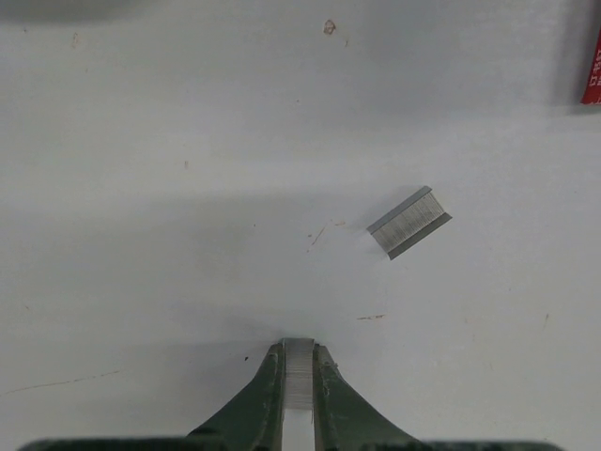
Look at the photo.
Pixel [37, 297] or pixel [289, 138], farther from camera?
It would be pixel [37, 297].

Quick one: depth of pixel [463, 170]? No need to be exact.
Somewhere near 116 millimetres.

Pixel [387, 286] is how far from the camera? No need to be exact.
Depth: 132 millimetres.

how far is pixel [409, 309] from pixel [43, 132] in real life
No need to be exact.
140 millimetres or so.

From where this photo was taken, how far away is pixel [409, 309]? No need to be exact.
The camera is 135 millimetres from pixel [409, 309].

What depth does the camera see pixel [26, 181] at? No need to be exact.
I'd estimate 126 millimetres.

